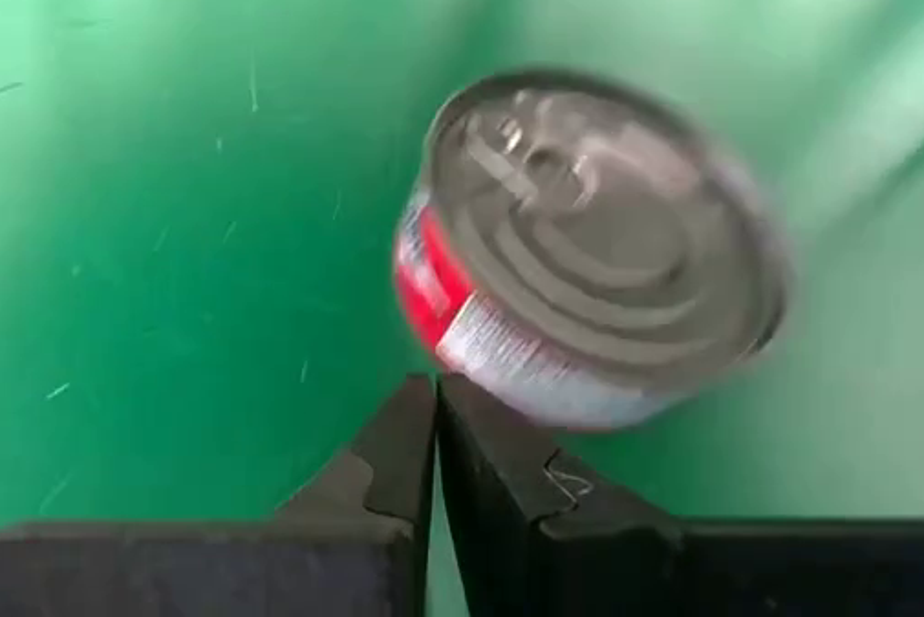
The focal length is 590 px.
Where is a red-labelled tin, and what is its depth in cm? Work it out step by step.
Location: (586, 249)
Endpoints: (423, 158), (751, 355)
Span in the image = sqrt((751 - 423)^2 + (355 - 158)^2) = 383 px
Actual span ≈ 9.7 cm
Depth = focal length * actual span / span in the image = 590 * 9.7 / 383 = 14.9 cm
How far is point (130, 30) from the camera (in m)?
0.172
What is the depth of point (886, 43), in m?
0.274
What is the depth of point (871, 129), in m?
0.234
